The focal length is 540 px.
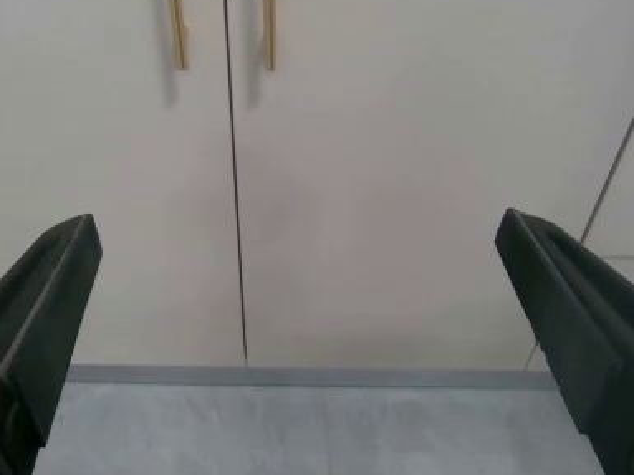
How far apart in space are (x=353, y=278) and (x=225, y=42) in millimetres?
299

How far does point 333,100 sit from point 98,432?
585 millimetres

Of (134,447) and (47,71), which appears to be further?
(134,447)

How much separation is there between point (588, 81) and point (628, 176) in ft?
0.40

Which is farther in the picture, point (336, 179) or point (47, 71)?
point (336, 179)

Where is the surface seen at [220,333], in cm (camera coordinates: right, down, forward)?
(-12.3, 12.2, 68.0)

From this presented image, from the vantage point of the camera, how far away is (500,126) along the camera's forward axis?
51.9cm

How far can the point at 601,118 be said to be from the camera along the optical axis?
1.703 ft

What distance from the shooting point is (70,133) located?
49.0 centimetres

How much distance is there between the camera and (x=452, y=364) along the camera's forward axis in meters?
0.73

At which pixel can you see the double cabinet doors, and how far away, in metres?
(230,131), 0.504 metres

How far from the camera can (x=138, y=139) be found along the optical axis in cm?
50.1

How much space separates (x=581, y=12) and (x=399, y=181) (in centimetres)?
20.1

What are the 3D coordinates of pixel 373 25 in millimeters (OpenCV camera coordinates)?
(44, -172, 453)

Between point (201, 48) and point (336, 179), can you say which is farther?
point (336, 179)

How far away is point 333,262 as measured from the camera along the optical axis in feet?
2.01

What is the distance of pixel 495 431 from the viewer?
0.79 metres

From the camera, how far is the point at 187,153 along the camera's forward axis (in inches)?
20.25
